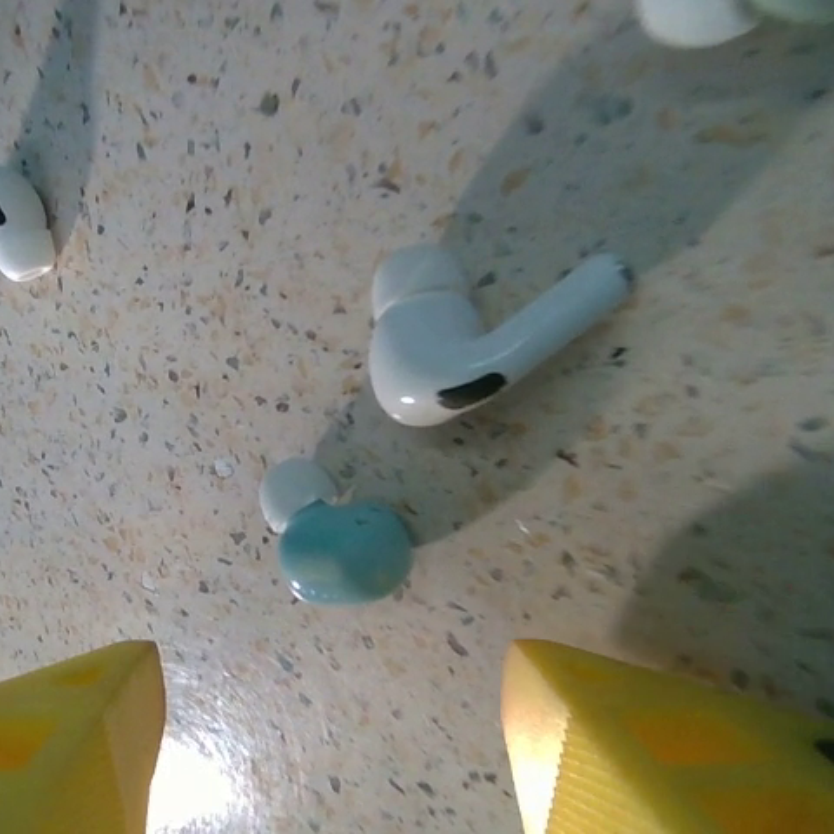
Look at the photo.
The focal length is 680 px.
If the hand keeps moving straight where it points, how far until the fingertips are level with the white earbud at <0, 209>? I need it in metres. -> The white earbud at <0, 209> is 0.068 metres ahead.
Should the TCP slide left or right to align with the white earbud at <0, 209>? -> The white earbud at <0, 209>? left.
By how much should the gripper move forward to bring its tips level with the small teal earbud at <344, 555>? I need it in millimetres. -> The small teal earbud at <344, 555> is 10 millimetres ahead.
